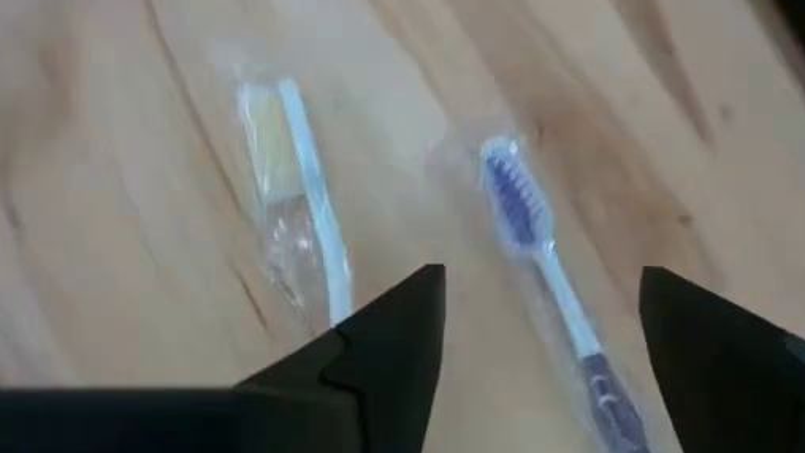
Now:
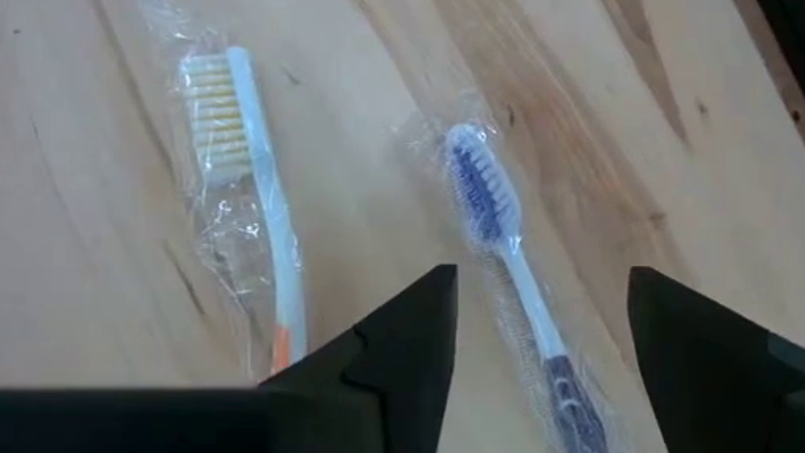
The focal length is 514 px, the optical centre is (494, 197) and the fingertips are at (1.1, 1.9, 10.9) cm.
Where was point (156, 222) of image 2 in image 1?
[219, 238]
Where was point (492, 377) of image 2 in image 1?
[531, 374]
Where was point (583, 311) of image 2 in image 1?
[617, 310]
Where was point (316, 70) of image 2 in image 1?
[356, 95]
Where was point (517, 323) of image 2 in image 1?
[554, 324]
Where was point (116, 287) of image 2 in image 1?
[188, 298]
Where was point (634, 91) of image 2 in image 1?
[658, 99]
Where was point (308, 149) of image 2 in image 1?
[353, 168]
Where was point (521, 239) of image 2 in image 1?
[554, 244]
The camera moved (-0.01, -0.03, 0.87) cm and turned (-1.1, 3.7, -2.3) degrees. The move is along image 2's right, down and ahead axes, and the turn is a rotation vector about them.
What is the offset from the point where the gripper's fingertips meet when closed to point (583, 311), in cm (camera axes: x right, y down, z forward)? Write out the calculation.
Match in image 1: (617, 310)
Lens distortion: small
Corrected for the turn = (617, 310) rotated by (1.1, -3.7, 2.3) degrees = (578, 302)
Parallax in y = 302 - 311 = -9 px, too small to triangulate
Estimated depth ≈ 14.1 cm
Right of the camera = (x - centre x) · depth / focal length = (583 - 494) · 14.1 / 514 = 2.4 cm
Down from the camera = (y - centre y) · depth / focal length = (311 - 197) · 14.1 / 514 = 3.1 cm
Offset = (right, down, depth) - fingertips = (2.4, 3.1, 14.1) - (1.1, 1.9, 10.9) = (1.3, 1.2, 3.2) cm
Between the fingers? no
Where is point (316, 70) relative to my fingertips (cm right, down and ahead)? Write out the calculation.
Match in image 1: (356, 95)
Lens distortion: small
Corrected for the turn = (356, 95) rotated by (1.1, -3.7, 2.3) degrees = (324, 76)
Parallax in x = 324 - 316 = 8 px, too small to triangulate
Estimated depth ≈ 13.1 cm
Right of the camera = (x - centre x) · depth / focal length = (316 - 494) · 13.1 / 514 = -4.5 cm
Down from the camera = (y - centre y) · depth / focal length = (70 - 197) · 13.1 / 514 = -3.2 cm
Offset = (right, down, depth) - fingertips = (-4.5, -3.2, 13.1) - (1.1, 1.9, 10.9) = (-5.6, -5.1, 2.2) cm
Between the fingers? no
